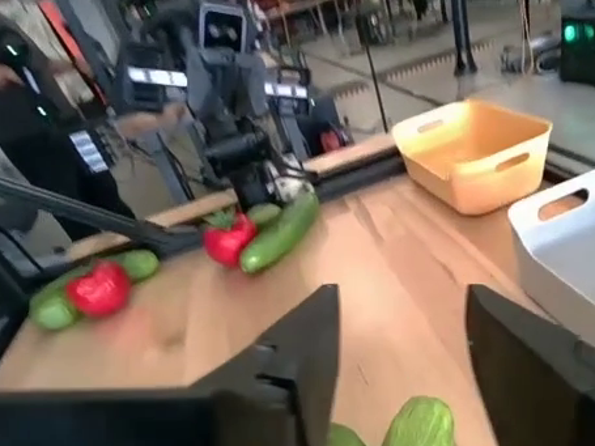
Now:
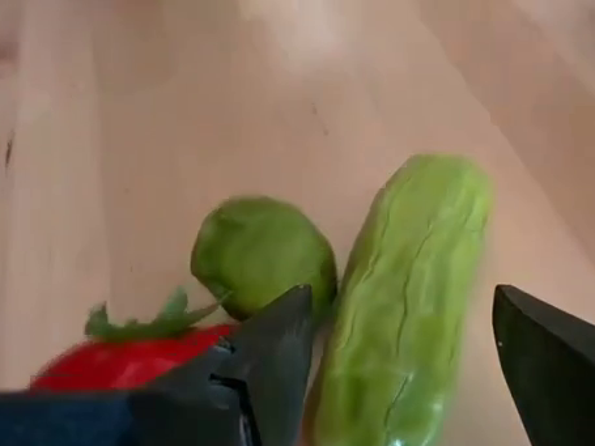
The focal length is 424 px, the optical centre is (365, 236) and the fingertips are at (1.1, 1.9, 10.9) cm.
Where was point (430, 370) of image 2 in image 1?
out of view
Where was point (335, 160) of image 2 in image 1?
[371, 399]
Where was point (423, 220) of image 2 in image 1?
[414, 432]
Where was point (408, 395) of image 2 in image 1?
out of view
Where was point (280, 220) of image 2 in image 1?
[344, 433]
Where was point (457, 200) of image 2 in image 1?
[431, 421]
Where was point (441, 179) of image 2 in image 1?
[424, 410]
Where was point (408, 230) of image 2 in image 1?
[407, 438]
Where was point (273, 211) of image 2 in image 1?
[341, 429]
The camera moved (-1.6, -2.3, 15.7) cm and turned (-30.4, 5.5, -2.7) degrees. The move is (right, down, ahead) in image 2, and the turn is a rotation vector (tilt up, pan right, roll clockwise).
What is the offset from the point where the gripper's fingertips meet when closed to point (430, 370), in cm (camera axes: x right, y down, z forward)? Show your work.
Match in image 1: out of view, so can't triangulate
Depth ≈ 10.8 cm
Right of the camera = (x − centre x) × depth ÷ focal length = (430 − 365) × 10.8 ÷ 424 = 1.7 cm
Down from the camera = (y − centre y) × depth ÷ focal length = (370 − 236) × 10.8 ÷ 424 = 3.4 cm
Offset = (right, down, depth) − fingertips = (1.7, 3.4, 10.8) − (1.1, 1.9, 10.9) = (0.6, 1.5, -0.1) cm
Between the fingers? maybe
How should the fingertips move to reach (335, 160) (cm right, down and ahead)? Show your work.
Match in image 1: (371, 399)
Lens distortion: small
Without the rotation = (371, 399) rotated by (30.4, -5.5, 2.7) degrees = (328, 165)
Parallax in x = 328 − 335 = -7 px, too small to triangulate
Depth ≈ 18.5 cm
Right of the camera = (x − centre x) × depth ÷ focal length = (335 − 365) × 18.5 ÷ 424 = -1.3 cm
Down from the camera = (y − centre y) × depth ÷ focal length = (160 − 236) × 18.5 ÷ 424 = -3.3 cm
Offset = (right, down, depth) − fingertips = (-1.3, -3.3, 18.5) − (1.1, 1.9, 10.9) = (-2.4, -5.2, 7.6) cm
Between the fingers? no
